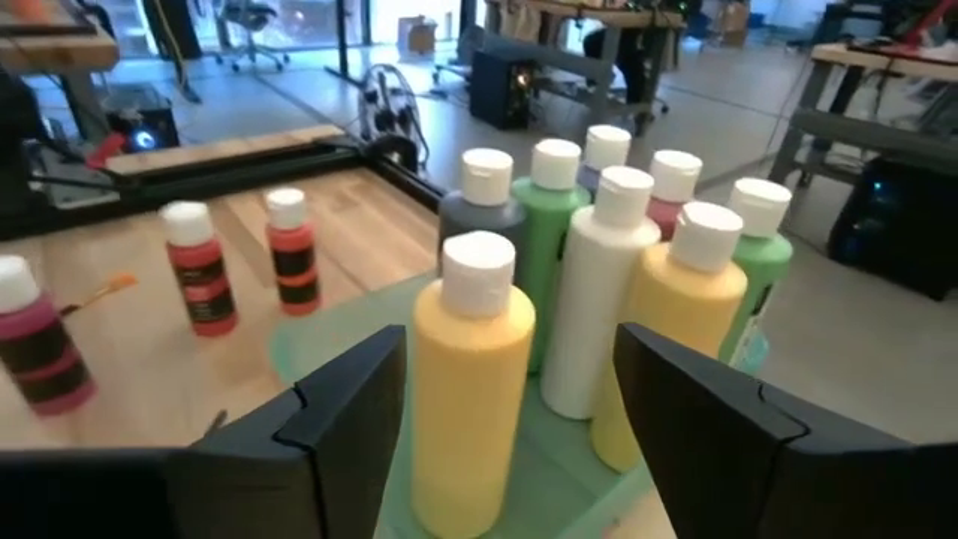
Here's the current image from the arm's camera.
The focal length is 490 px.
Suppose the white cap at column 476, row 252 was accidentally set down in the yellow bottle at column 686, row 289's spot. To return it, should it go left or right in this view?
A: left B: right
A
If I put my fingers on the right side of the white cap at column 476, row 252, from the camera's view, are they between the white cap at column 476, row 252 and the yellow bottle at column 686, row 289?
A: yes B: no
A
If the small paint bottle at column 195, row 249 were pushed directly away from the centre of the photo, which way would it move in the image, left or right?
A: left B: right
A
